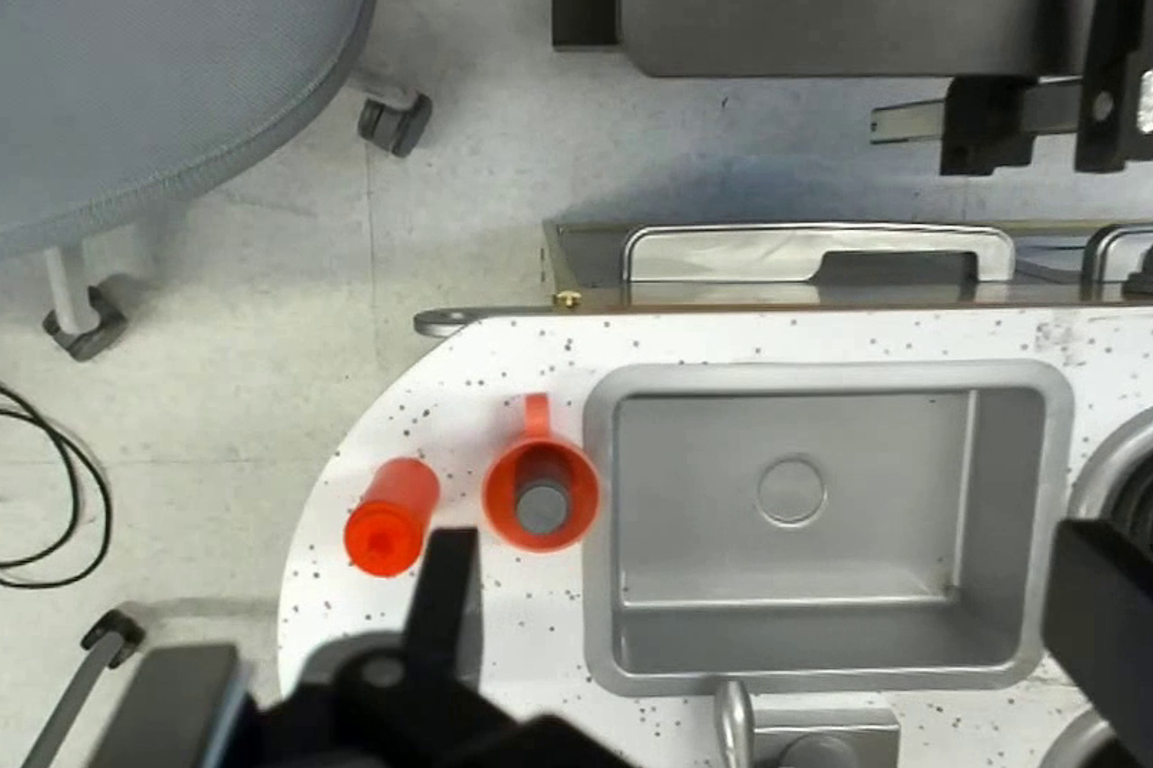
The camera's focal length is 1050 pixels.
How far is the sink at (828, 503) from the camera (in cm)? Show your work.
Actual span ≈ 17.9 cm
Endpoints: (826, 364), (831, 688)
Span in the image = √((831 - 826)² + (688 - 364)²) = 324 px
Distance from the camera = focal length × actual span / span in the image = 1050 × 17.9 / 324 = 58.0 cm
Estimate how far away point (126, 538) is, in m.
1.122
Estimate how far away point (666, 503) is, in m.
0.614
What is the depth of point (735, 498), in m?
0.616
